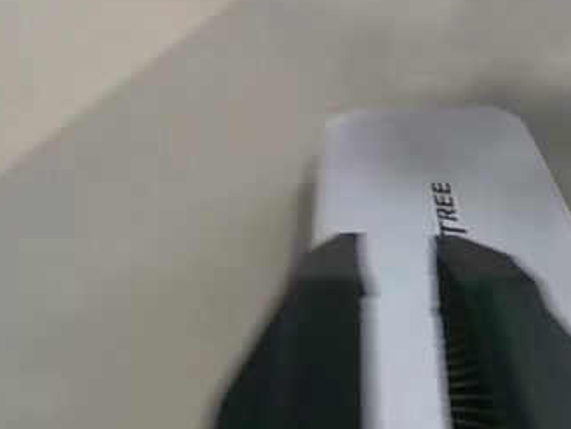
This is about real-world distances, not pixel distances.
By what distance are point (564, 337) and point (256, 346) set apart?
32 millimetres

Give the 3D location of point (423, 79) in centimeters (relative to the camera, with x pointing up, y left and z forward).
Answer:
(8.1, -8.3, 40.4)

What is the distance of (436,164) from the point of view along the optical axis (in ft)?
0.87

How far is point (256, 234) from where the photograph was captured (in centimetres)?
29.1

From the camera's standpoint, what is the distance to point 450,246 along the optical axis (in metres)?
0.09

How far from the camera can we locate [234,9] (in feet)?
1.75

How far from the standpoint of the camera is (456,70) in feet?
1.34

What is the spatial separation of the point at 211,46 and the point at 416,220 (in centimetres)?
28.7

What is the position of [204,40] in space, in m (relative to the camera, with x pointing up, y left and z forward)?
(0.121, 0.056, 0.488)

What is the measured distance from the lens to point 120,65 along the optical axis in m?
0.47

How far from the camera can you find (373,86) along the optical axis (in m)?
0.40

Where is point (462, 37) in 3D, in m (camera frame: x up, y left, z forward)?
(0.118, -0.118, 0.447)

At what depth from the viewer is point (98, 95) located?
430mm

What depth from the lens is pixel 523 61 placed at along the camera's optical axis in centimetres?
40.9
